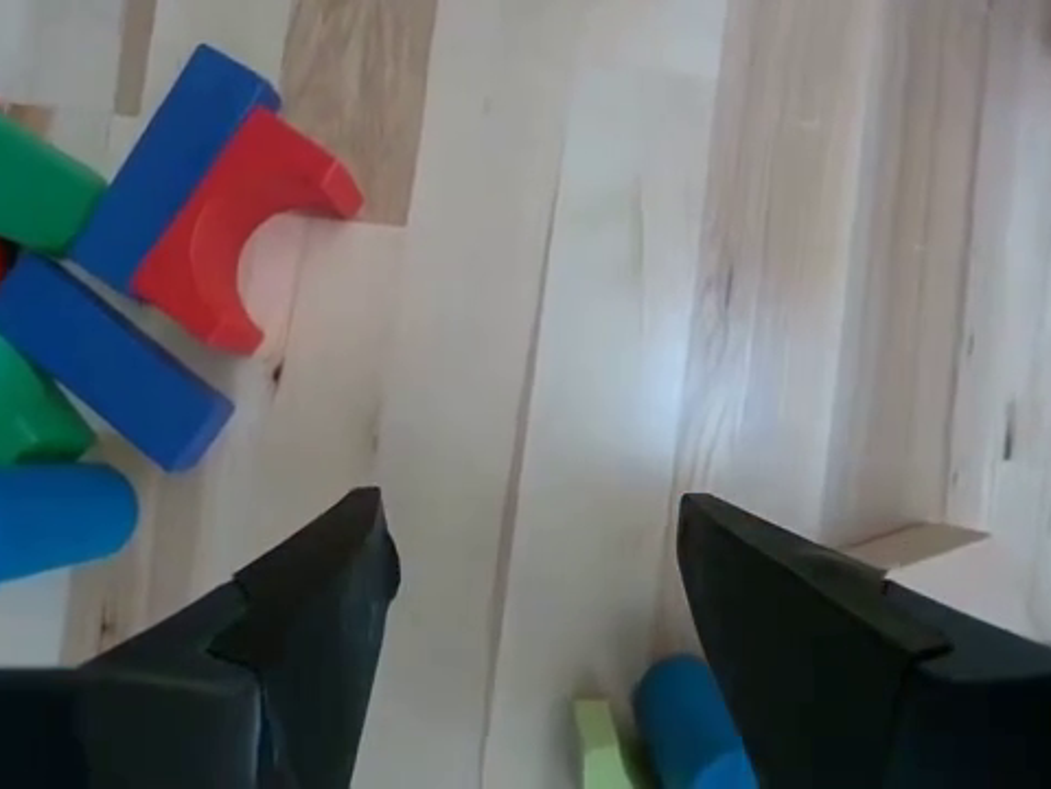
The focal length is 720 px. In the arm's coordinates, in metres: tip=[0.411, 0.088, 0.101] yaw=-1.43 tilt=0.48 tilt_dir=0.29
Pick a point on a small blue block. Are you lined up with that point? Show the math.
Small blue block: at (215, 95)
Where the gripper would land: (537, 502)
Offset right in the picture: about -0.091 m
Offset up in the picture: about 0.117 m
Picture right, in the arm's axes = (cos(yaw), sin(yaw)) = (cos(-1.43), sin(-1.43)) = (0.140, -0.990)
Picture up, in the arm's axes = (-sin(yaw), cos(yaw)) = (0.990, 0.140)
Move = offset right * picture right + offset up * picture up = -0.091 * (0.140, -0.990) + 0.117 * (0.990, 0.140) = (0.103, 0.106) m
New position = tip + move = (0.411, 0.088) + (0.103, 0.106) = (0.514, 0.194) m
Length of the move = sqrt(0.103^2 + 0.106^2) = 0.148 m
Lined up (within 0.02 m)? 0.148 >= 0.02, so no
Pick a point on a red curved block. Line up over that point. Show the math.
Red curved block: at (274, 174)
Where the gripper would land: (537, 502)
Offset right in the picture: about -0.069 m
Offset up in the picture: about 0.088 m
Picture right, in the arm's axes = (cos(yaw), sin(yaw)) = (cos(-1.43), sin(-1.43)) = (0.140, -0.990)
Picture up, in the arm's axes = (-sin(yaw), cos(yaw)) = (0.990, 0.140)
Move = offset right * picture right + offset up * picture up = -0.069 * (0.140, -0.990) + 0.088 * (0.990, 0.140) = (0.077, 0.081) m
New position = tip + move = (0.411, 0.088) + (0.077, 0.081) = (0.488, 0.169) m
Length of the move = sqrt(0.077^2 + 0.081^2) = 0.112 m
Lined up before moving (within 0.02 m)? 0.112 >= 0.02, so no
